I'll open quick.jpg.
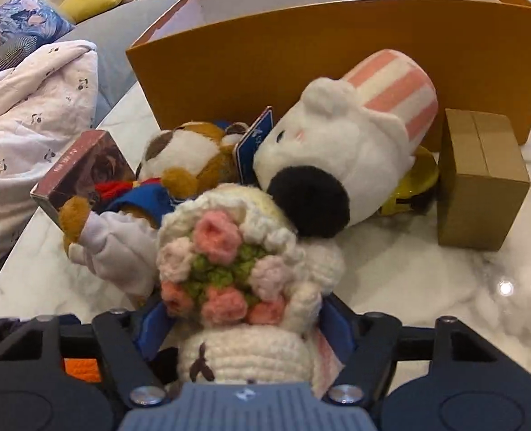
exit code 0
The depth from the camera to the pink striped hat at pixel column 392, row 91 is 6 in.
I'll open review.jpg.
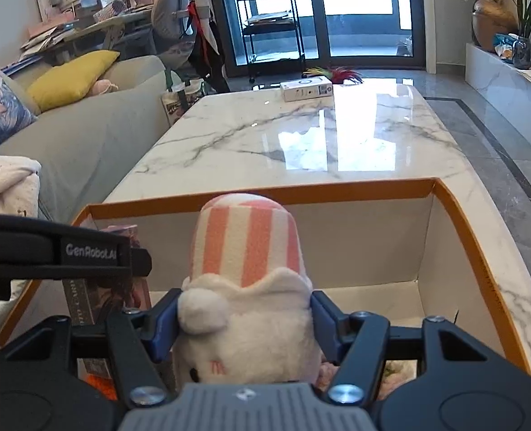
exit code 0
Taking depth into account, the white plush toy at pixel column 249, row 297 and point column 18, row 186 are 31 in apart.
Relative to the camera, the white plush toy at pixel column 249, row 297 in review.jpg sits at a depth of 5 in.
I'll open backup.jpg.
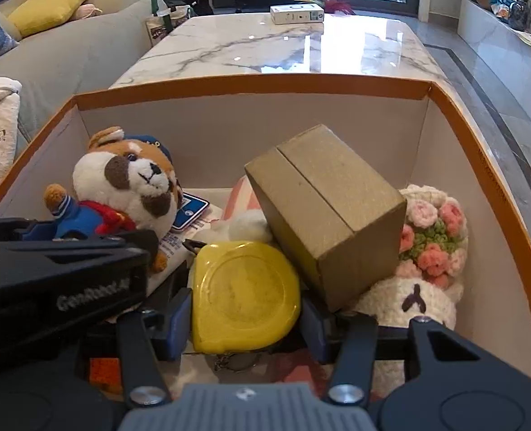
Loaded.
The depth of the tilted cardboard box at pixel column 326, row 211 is 5 in.
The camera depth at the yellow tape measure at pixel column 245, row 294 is 5 in.
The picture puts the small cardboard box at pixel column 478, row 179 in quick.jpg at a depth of 5 in.
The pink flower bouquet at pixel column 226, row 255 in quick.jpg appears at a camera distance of 4 in.
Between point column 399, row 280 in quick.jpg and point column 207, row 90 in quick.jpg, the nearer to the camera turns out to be point column 399, row 280 in quick.jpg.
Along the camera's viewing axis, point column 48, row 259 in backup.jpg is 3 in out.
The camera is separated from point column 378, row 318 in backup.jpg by 5 in.
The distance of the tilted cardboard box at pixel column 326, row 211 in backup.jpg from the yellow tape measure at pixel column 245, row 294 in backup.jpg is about 2 in.
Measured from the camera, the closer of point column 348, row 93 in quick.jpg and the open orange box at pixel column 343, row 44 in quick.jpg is point column 348, row 93 in quick.jpg.
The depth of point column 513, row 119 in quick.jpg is 8 in.
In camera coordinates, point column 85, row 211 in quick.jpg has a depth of 5 in.
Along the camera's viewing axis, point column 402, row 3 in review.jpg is 87 in out.
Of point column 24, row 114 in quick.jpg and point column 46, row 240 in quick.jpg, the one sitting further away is point column 24, row 114 in quick.jpg.
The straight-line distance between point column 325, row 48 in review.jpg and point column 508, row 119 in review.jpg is 61 in.
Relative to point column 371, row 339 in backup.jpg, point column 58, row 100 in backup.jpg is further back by 29 in.
